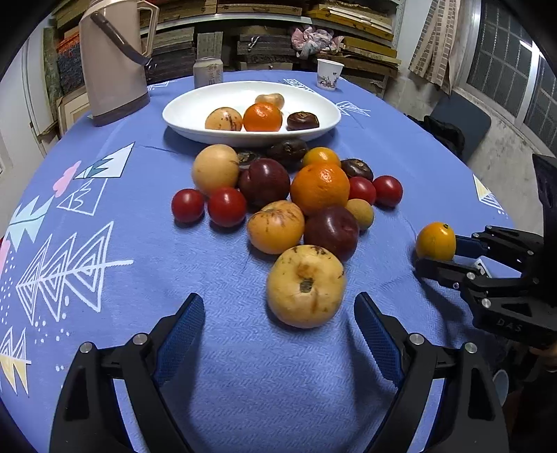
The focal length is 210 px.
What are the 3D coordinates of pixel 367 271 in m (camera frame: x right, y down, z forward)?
(0.066, 0.026, 0.151)

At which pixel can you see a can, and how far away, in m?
(208, 71), 0.320 m

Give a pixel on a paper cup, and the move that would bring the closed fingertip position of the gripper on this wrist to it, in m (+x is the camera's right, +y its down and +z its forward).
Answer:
(329, 74), offset (0.129, -0.456, 0.294)

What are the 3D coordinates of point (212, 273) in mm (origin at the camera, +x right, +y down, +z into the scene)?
(-46, 25, 140)

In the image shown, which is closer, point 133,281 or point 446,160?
point 133,281

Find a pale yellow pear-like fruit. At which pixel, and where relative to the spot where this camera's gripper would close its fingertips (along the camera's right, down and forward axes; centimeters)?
(306,285), offset (1.4, -1.0, -2.5)

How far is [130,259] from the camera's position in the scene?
0.137m

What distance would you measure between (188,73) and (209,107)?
1166 millimetres

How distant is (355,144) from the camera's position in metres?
0.272

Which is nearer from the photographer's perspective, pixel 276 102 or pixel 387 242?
pixel 387 242

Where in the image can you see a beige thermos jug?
(111, 62)

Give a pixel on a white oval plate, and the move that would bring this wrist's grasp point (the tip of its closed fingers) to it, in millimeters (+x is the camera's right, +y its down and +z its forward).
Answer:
(195, 115), offset (-131, -224, 145)

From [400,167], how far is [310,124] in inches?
5.39

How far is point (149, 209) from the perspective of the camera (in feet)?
0.554

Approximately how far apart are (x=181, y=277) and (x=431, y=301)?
19.1 cm

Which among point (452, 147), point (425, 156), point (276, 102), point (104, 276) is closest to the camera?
point (104, 276)

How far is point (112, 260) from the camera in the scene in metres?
0.134

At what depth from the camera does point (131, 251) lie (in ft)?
0.465

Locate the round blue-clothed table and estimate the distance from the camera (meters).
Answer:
[104,278], 0.124 meters

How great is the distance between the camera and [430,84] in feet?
3.141

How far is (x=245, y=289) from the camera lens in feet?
0.443

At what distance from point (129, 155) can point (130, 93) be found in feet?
0.815

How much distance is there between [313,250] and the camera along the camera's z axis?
0.110 meters
